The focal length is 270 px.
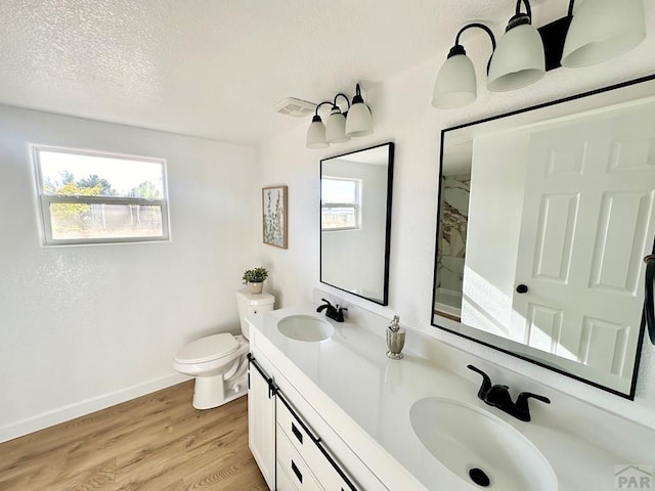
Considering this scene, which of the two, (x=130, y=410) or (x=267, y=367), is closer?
(x=267, y=367)

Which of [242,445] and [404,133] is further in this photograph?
[242,445]

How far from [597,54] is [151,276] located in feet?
8.93

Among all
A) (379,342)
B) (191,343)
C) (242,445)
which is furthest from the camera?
(191,343)

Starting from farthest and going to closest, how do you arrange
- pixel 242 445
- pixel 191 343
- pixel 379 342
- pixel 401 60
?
pixel 191 343, pixel 242 445, pixel 379 342, pixel 401 60

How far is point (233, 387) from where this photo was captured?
2273mm

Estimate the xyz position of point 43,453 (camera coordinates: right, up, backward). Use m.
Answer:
(-1.82, -1.33, -1.73)

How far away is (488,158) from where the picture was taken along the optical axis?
3.15ft

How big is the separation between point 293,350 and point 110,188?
1.93 m

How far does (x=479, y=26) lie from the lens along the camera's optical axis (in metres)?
0.87

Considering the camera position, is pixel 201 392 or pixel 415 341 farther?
pixel 201 392

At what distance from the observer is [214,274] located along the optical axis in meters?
2.53

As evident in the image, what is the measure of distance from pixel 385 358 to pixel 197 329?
1.95 meters

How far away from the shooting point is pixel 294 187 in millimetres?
2068

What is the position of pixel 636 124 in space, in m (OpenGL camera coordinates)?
(0.77, 0.30, -0.68)

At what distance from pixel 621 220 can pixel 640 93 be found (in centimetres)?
31

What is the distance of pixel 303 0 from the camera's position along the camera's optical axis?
2.72 ft

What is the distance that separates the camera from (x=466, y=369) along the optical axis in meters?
1.04

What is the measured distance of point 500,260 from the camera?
3.11 feet

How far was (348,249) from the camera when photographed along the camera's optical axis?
1.62m

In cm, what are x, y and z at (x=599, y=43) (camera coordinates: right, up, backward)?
(66, 49, -65)

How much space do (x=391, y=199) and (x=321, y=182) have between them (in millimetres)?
583

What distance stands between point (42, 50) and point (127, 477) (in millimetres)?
2187
